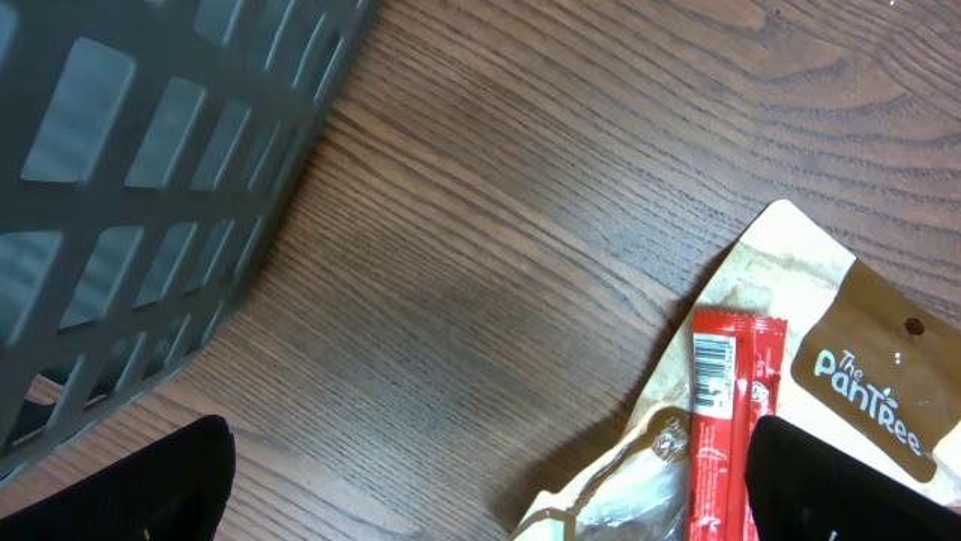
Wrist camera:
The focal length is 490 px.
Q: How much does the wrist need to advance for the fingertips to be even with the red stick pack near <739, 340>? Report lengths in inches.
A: 3.6
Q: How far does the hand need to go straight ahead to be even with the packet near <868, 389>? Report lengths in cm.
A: 8.5
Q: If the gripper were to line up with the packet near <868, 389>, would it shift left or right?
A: right
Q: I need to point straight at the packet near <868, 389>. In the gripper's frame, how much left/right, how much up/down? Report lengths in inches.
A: right: 6.2, then down: 2.3
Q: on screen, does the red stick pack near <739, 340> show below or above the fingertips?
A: above
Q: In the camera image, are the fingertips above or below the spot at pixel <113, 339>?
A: below
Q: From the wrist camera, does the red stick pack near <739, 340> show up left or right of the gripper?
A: right
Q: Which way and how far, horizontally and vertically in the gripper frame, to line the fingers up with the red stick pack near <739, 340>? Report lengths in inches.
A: right: 4.0, then down: 1.5
